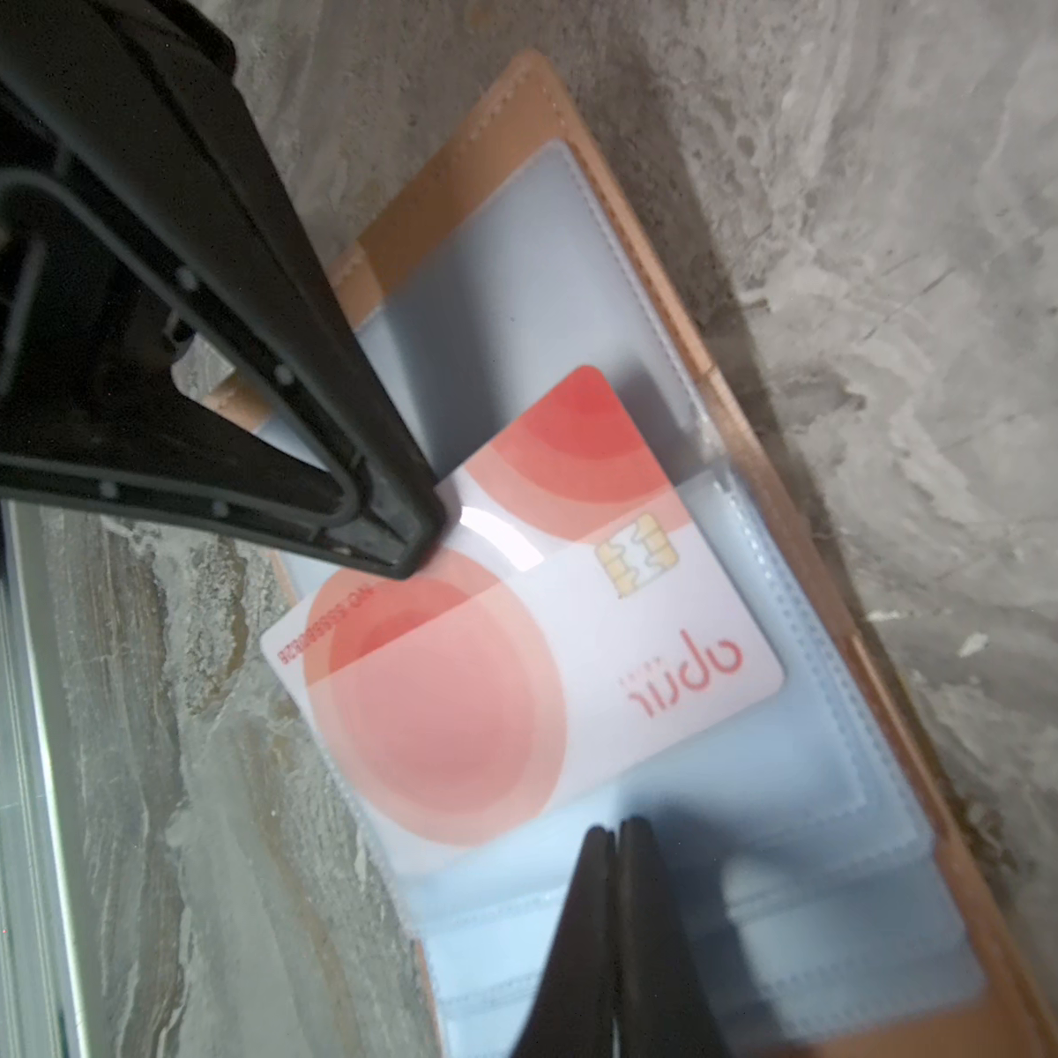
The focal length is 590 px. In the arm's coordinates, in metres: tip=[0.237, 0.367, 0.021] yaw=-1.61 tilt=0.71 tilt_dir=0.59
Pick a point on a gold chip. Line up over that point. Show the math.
Gold chip: at (637, 554)
Where the gripper would land: (634, 831)
Gap right in the picture ≈ 0.008 m
Gap up in the picture ≈ 0.044 m
Picture right, in the arm's axes = (cos(yaw), sin(yaw)) = (cos(-1.61), sin(-1.61)) = (-0.039, -0.999)
Picture up, in the arm's axes = (-sin(yaw), cos(yaw)) = (0.999, -0.039)
Move = gap right × picture right + gap up × picture up = 0.008 × (-0.039, -0.999) + 0.044 × (0.999, -0.039) = (0.044, -0.010) m
Goal = tip + move = (0.237, 0.367) + (0.044, -0.010) = (0.281, 0.357) m
Distance to move = √(0.044² + (-0.010)²) = 0.045 m
Lined up before the move (within 0.02 m)? 0.045 ≥ 0.02, so no
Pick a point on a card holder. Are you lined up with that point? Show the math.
Card holder: at (543, 257)
Where the gripper would land: (634, 831)
Gap right in the picture ≈ -0.008 m
Gap up in the picture ≈ 0.091 m
Picture right, in the arm's axes = (cos(yaw), sin(yaw)) = (cos(-1.61), sin(-1.61)) = (-0.039, -0.999)
Picture up, in the arm's axes = (-sin(yaw), cos(yaw)) = (0.999, -0.039)
Move = gap right × picture right + gap up × picture up = -0.008 × (-0.039, -0.999) + 0.091 × (0.999, -0.039) = (0.091, 0.004) m
Goal = tip + move = (0.237, 0.367) + (0.091, 0.004) = (0.328, 0.371) m
Distance to move = √(0.091² + 0.004²) = 0.091 m
Lined up (within 0.02 m)? 0.091 ≥ 0.02, so no
